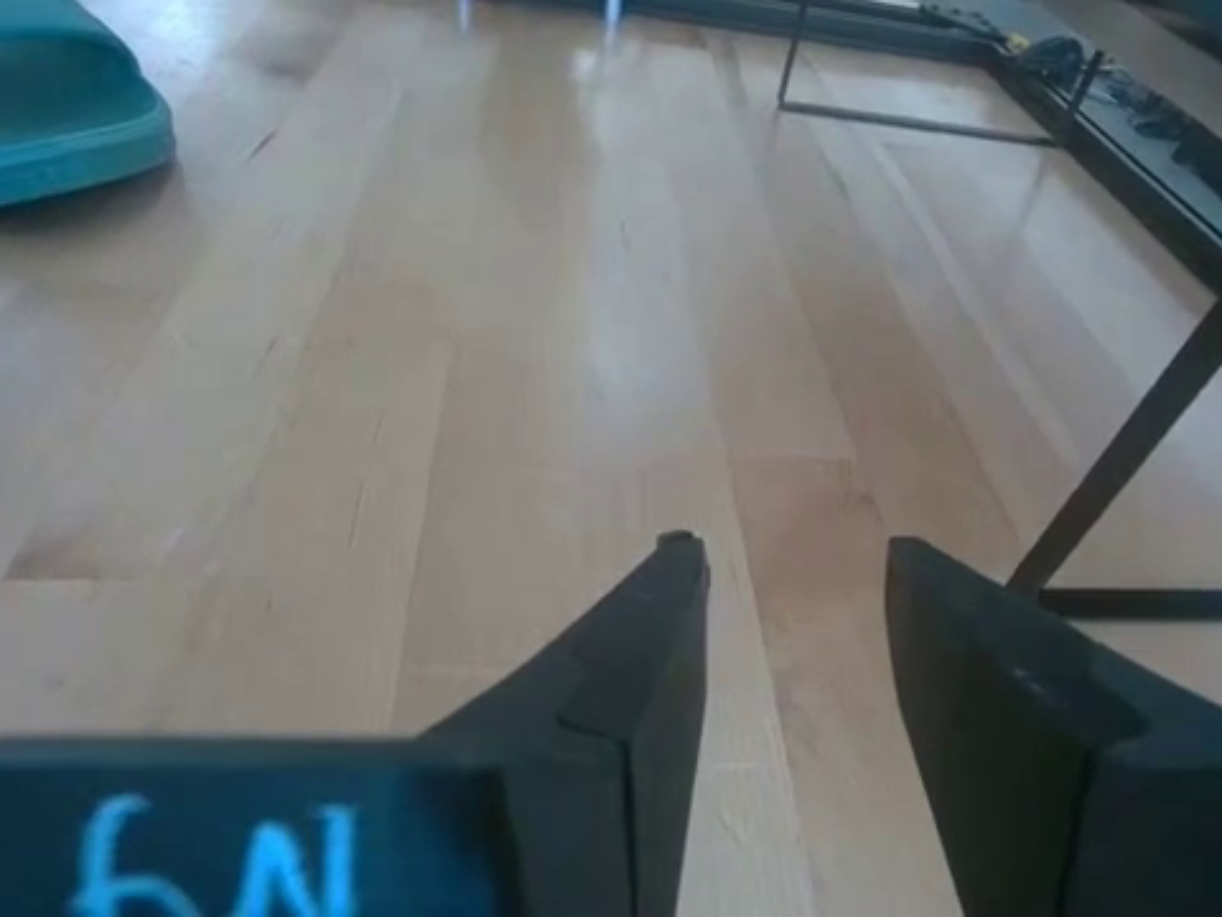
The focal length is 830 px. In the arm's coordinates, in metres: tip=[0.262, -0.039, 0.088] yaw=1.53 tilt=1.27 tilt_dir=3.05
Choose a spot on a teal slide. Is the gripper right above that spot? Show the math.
Teal slide: at (31, 105)
Where the gripper would land: below the picture
Gap right in the picture ~ -0.264 m
Gap up in the picture ~ 0.245 m
Picture right, in the arm's axes = (cos(yaw), sin(yaw)) = (cos(1.53), sin(1.53)) = (0.041, 0.999)
Picture up, in the arm's axes = (-sin(yaw), cos(yaw)) = (-0.999, 0.041)
Move = gap right * picture right + gap up * picture up = -0.264 * (0.041, 0.999) + 0.245 * (-0.999, 0.041) = (-0.256, -0.254) m
New position = tip + move = (0.262, -0.039) + (-0.256, -0.254) = (0.006, -0.293) m
Distance to move = sqrt((-0.256)**2 + (-0.254)**2) = 0.361 m
Lined up (within 0.02 m)? 0.361 >= 0.02, so no
